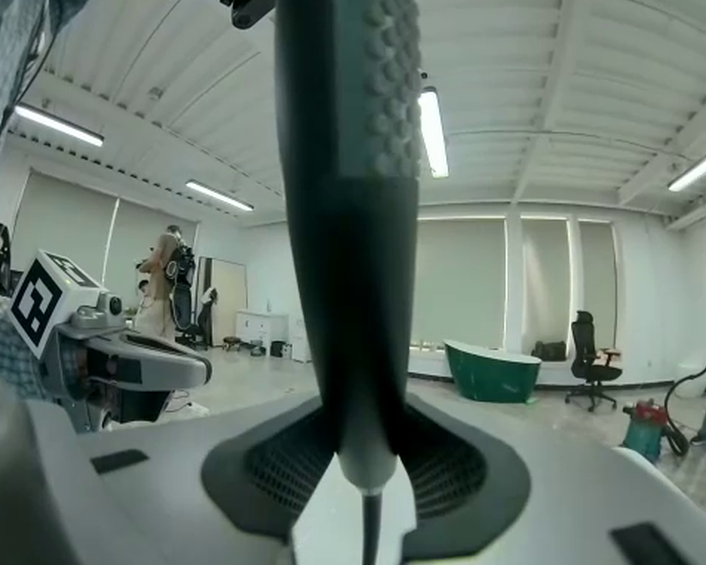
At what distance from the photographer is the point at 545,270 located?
309.1cm

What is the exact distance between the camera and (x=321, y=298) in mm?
94

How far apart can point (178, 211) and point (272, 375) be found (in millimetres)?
4406

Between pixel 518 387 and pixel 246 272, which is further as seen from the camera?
pixel 246 272

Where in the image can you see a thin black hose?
(368,556)

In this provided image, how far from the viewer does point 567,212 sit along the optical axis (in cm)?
291.3

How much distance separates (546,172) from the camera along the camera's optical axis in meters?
2.488

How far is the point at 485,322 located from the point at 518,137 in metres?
2.923

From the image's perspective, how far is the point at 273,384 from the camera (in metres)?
3.018

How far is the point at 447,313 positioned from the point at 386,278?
162.46 inches

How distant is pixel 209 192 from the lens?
328.0cm

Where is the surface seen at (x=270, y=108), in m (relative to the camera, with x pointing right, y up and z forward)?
(-0.966, 1.981, 2.110)

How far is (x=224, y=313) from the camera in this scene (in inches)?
196.49

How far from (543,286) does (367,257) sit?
441.1 cm

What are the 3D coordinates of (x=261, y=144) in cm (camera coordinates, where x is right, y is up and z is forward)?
(-131.0, 194.6, 276.5)

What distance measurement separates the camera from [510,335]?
3212 mm

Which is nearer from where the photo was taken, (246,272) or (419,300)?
(419,300)
